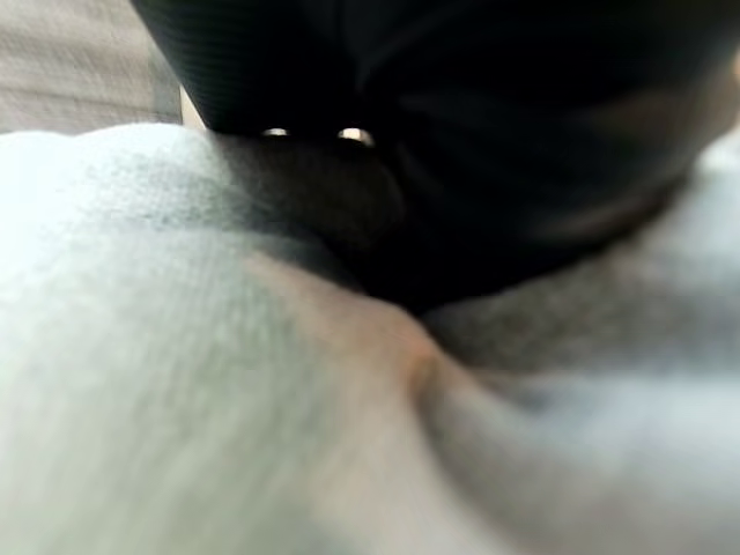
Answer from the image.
How far away from the viewer does the surface at [397, 402] sit? In centimeters, please. Format: JSON
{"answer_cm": 6.5}
If I'm looking through this camera, how far away is the surface at [576, 383]? In centimeters, please. Format: JSON
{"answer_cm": 6.4}
Quick sanity check: the surface at [223, 60] more than 3.6 centimeters out from the camera? Format: JSON
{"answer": true}
Distance of the surface at [614, 236] from the lens? In centimeters, please. Format: JSON
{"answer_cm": 6.7}
Estimate the camera's range to the surface at [523, 500]. In centimeters, please. Format: JSON
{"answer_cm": 6.1}
How far away from the viewer does the surface at [288, 260] sit? In centimeters, please. Format: JSON
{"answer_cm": 7.2}
